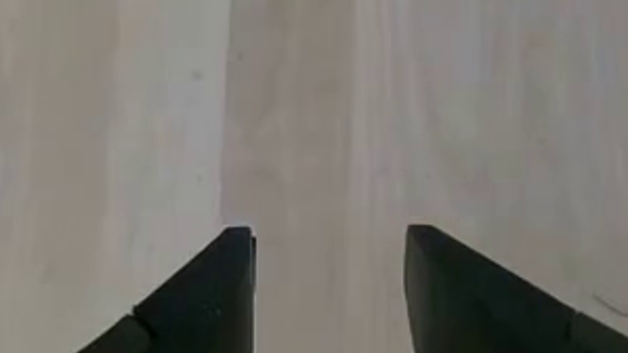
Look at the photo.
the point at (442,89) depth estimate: 238 millimetres
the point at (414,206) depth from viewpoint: 236 millimetres
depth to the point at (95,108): 261 millimetres
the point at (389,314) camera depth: 235 millimetres
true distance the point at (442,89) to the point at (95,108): 132 millimetres
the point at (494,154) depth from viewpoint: 233 millimetres
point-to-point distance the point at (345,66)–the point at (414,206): 56 millimetres
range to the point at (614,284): 224 millimetres
